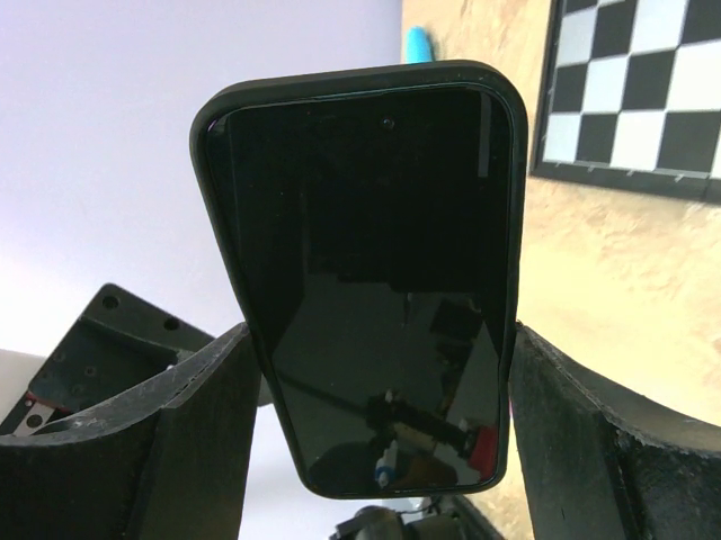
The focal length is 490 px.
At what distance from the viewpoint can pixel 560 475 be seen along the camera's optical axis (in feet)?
0.306

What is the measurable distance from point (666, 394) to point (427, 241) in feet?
0.916

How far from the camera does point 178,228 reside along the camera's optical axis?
69.1 cm

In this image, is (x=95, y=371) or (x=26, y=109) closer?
(x=95, y=371)

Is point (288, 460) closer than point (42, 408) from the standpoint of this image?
No

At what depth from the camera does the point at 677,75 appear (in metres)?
0.275

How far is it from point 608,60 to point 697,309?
0.575 feet

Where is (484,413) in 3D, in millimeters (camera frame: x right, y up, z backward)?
(40, -46, -153)

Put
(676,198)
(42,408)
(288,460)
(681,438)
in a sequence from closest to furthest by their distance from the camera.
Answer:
(681,438) < (42,408) < (676,198) < (288,460)

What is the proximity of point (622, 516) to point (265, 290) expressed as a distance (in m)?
0.097

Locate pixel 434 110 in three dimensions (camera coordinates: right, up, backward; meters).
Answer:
(0.016, 0.035, -0.107)

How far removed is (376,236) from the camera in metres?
0.124

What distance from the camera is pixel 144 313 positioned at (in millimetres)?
251

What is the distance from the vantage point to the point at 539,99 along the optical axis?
389 millimetres

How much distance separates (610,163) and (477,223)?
255 millimetres

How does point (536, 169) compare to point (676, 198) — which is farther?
point (536, 169)

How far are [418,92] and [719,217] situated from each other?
26.2 cm

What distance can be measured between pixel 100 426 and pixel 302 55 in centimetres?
70.8

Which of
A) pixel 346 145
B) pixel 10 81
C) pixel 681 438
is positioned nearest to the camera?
pixel 681 438

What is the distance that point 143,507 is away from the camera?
0.075m

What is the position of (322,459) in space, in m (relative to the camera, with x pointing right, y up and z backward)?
(-0.013, -0.066, -0.169)

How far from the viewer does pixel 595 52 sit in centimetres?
33.2

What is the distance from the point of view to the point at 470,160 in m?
0.113
